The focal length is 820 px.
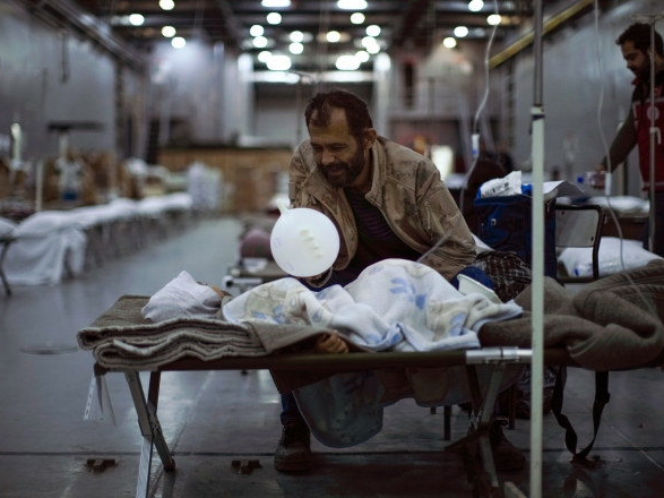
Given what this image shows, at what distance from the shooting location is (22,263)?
7366 millimetres

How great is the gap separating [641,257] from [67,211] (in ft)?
21.5

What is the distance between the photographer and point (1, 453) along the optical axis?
8.84 feet

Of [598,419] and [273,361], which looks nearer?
[273,361]

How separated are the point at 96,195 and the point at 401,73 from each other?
51.7 ft

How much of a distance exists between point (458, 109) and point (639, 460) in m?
22.6

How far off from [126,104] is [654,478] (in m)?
20.5

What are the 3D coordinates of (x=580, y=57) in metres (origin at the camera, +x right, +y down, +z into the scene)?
(3.44, -2.65, 11.34)

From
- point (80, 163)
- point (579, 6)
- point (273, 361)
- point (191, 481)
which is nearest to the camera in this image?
point (273, 361)

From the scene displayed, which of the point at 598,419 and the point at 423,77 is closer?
the point at 598,419

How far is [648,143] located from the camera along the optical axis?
13.0 feet

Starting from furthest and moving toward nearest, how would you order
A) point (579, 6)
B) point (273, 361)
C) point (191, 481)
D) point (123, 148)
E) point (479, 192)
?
point (123, 148)
point (579, 6)
point (479, 192)
point (191, 481)
point (273, 361)

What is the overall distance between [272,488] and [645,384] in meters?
2.03

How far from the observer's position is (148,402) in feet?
7.48

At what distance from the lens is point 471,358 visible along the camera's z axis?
6.29 ft

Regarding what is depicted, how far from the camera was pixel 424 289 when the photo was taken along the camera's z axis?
2.14 meters

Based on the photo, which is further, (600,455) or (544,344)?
(600,455)

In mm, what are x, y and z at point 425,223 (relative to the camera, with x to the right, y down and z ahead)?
(291, -79, 2530)

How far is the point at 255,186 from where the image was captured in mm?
20561

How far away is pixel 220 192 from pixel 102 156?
5.58m

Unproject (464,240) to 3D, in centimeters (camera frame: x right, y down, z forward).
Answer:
(40, -3, 247)

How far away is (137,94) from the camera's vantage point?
2170 centimetres

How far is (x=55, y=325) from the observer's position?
5.24m
